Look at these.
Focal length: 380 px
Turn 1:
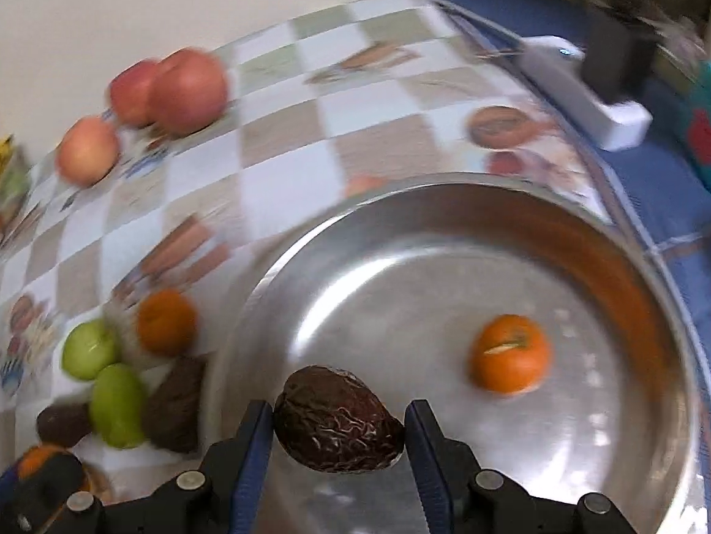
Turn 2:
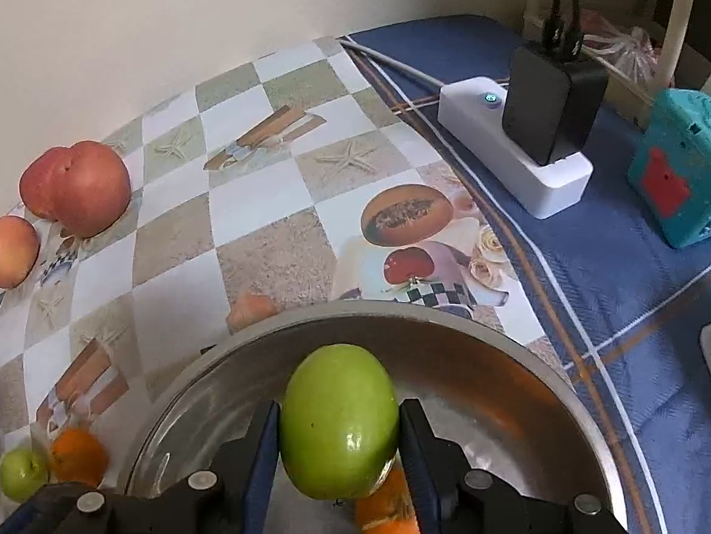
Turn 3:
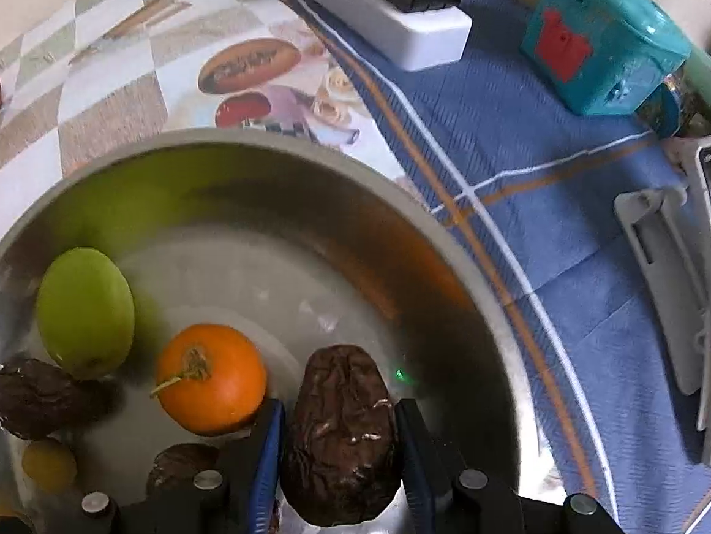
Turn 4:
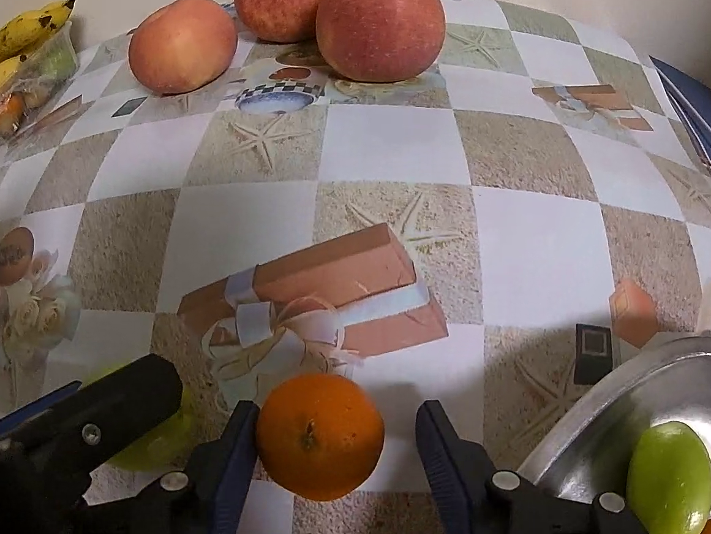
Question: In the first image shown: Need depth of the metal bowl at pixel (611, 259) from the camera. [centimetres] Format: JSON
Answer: {"value_cm": 14.9}

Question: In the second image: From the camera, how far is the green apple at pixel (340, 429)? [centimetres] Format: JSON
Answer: {"value_cm": 10.1}

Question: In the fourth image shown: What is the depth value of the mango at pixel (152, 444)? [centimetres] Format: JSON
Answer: {"value_cm": 11.0}

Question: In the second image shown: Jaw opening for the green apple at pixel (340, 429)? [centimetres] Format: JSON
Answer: {"value_cm": 3.6}

